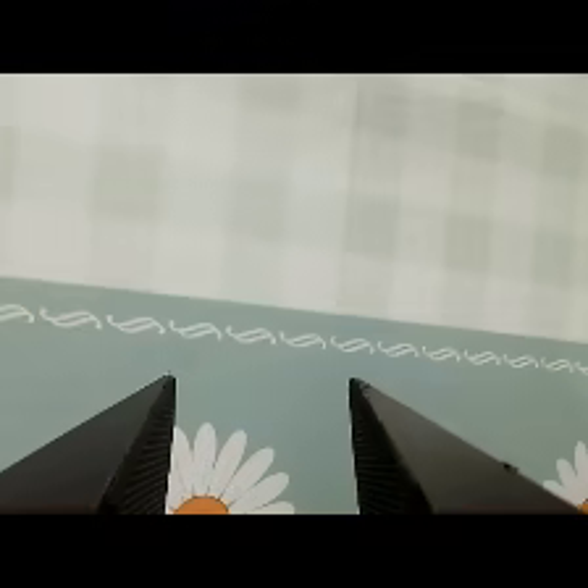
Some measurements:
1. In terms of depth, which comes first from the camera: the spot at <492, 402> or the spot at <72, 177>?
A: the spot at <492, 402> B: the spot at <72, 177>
B
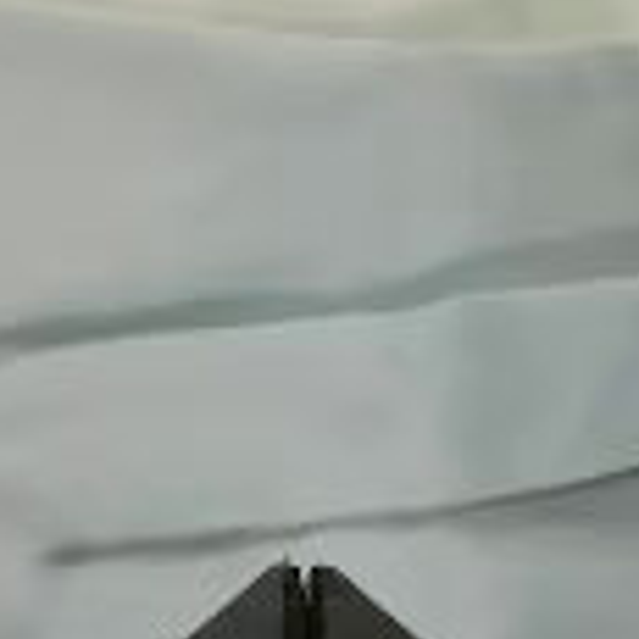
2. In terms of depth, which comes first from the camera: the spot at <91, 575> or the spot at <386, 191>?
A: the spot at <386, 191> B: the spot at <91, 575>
B
